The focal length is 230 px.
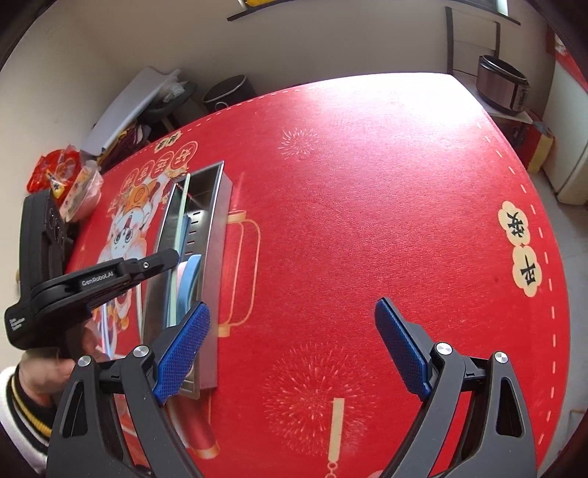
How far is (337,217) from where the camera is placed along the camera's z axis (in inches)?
9.48

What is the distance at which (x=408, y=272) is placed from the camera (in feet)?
0.629

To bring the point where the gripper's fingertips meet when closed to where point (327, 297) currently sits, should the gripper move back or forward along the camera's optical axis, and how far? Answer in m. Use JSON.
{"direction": "forward", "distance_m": 0.079}

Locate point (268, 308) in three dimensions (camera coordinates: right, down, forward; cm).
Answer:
(-2.1, 6.4, 22.2)

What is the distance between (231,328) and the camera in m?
0.224

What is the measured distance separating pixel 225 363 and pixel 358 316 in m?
0.144

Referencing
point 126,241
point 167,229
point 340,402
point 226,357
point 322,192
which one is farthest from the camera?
point 126,241

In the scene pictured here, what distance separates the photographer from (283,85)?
98.5 cm

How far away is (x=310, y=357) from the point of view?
7.42 inches

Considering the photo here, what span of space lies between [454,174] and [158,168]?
0.557m

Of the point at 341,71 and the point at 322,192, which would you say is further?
the point at 341,71

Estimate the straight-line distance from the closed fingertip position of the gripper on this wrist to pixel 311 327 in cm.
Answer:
8.4

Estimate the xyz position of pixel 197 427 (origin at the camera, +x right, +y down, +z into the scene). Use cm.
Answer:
(-10.6, 21.1, 18.2)

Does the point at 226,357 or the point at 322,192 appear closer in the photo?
the point at 226,357

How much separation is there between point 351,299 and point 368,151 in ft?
0.620

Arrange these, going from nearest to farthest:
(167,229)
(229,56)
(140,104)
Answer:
(167,229)
(140,104)
(229,56)

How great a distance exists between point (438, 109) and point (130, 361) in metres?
0.447

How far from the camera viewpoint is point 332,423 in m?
0.154

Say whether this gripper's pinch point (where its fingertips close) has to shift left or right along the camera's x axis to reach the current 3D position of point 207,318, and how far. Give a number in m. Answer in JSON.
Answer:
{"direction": "left", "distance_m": 0.045}

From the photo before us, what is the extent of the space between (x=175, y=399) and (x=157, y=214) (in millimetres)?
304

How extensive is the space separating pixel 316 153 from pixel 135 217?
371mm

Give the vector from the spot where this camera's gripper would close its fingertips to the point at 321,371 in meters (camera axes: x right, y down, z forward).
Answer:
(0.027, 0.077, 0.051)

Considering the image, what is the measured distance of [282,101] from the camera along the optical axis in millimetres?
385

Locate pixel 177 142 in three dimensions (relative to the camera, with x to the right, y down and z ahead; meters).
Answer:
(-0.272, -0.247, 0.463)

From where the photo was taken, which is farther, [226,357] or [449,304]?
[226,357]

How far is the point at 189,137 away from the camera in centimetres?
44.8

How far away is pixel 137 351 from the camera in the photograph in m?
0.067
